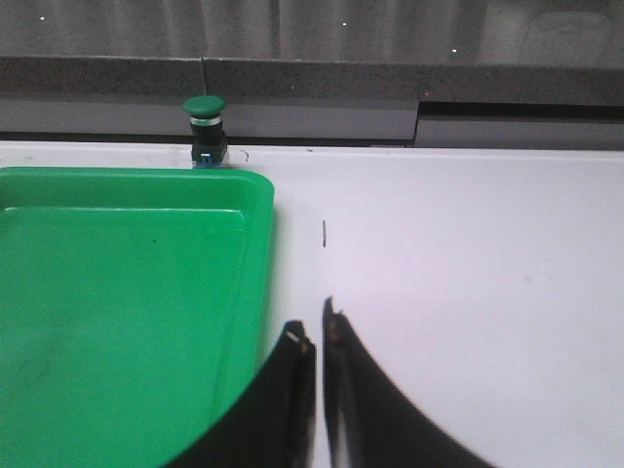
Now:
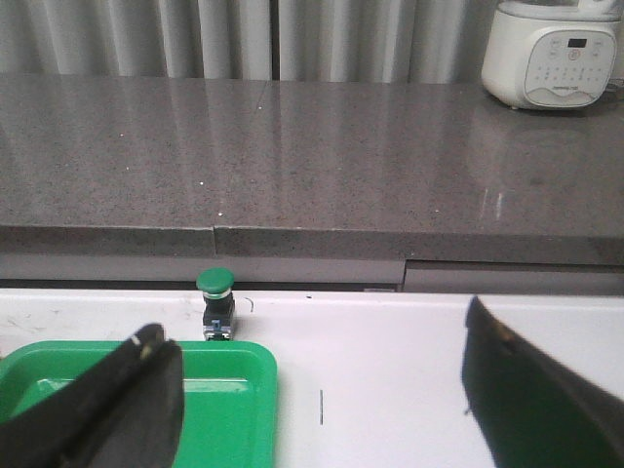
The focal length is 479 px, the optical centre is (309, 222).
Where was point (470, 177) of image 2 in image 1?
[490, 31]
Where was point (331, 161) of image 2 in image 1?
[335, 19]
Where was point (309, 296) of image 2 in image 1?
[310, 150]
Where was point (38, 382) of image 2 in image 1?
[6, 209]
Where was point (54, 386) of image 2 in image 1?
[23, 214]
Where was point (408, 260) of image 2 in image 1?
[420, 104]
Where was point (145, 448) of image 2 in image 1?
on the gripper
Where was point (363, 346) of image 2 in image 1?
[370, 187]
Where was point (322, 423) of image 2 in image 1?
[324, 246]
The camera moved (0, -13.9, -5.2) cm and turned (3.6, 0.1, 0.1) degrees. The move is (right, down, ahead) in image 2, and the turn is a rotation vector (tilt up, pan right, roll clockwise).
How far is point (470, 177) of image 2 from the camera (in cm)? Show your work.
In image 1: (490, 31)
Lens distortion: small
Corrected for the turn = (490, 31) rotated by (-3.6, -0.1, -0.1) degrees = (485, 65)
Disparity in y = 65 - 177 = -112 px
Pixels from centre = 65 - 222 = -157 px
Depth = (focal length * move down - pixels from centre * move ahead) / disparity = (479 * (-13.9) - (-157) * (-5.2)) / (-112) = (-6658.1 - 816.4) / (-112) = -7474.5 / (-112) = 66.7 cm
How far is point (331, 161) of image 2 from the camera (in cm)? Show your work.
In image 1: (335, 19)
Lens distortion: small
Corrected for the turn = (335, 19) rotated by (-3.6, -0.1, -0.1) degrees = (333, 54)
Disparity in y = 54 - 161 = -107 px
Pixels from centre = 54 - 222 = -168 px
Depth = (focal length * move down - pixels from centre * move ahead) / disparity = (479 * (-13.9) - (-168) * (-5.2)) / (-107) = (-6658.1 - 873.6) / (-107) = -7531.7 / (-107) = 70.4 cm
